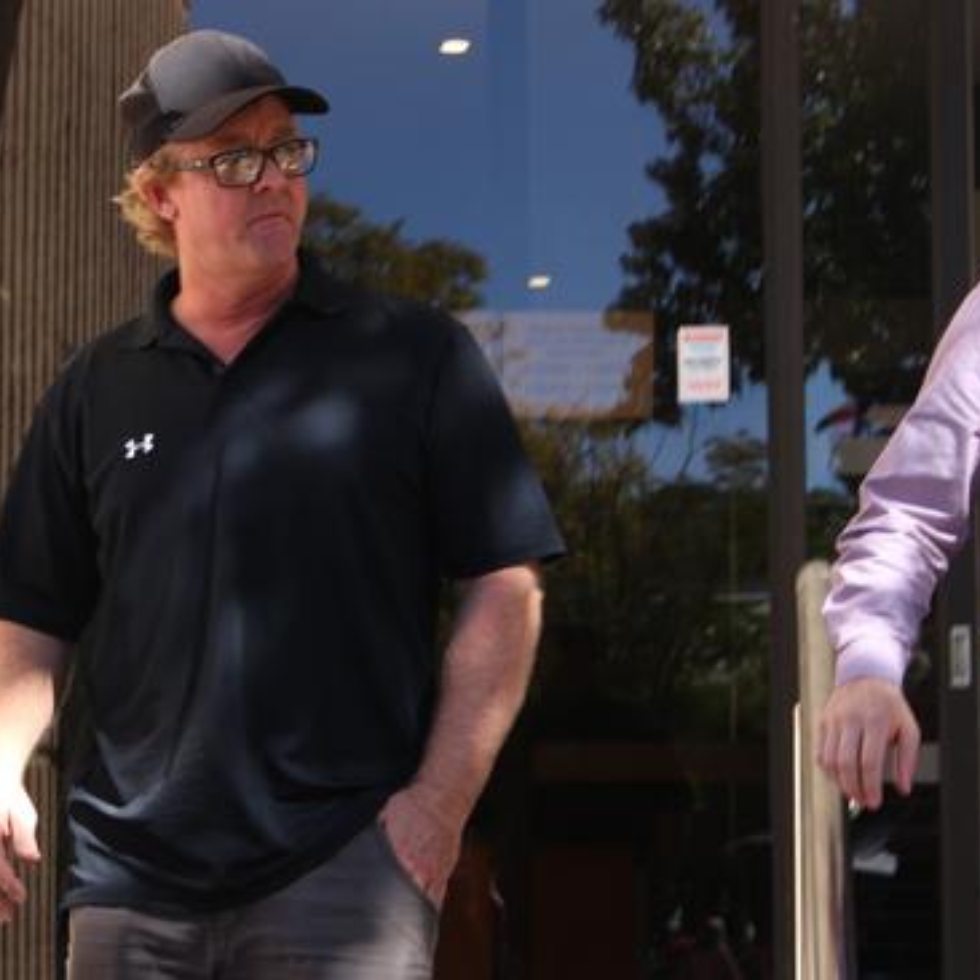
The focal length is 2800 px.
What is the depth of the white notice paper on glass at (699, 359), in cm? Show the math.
Edge pixels: (703, 324), (703, 405)
True span ≈ 16.4 cm
Span in the image = 405 − 324 = 81 px
Distance from the camera = focal length × true span ÷ span in the image = 2800 × 16.4 ÷ 81 = 566.9 cm
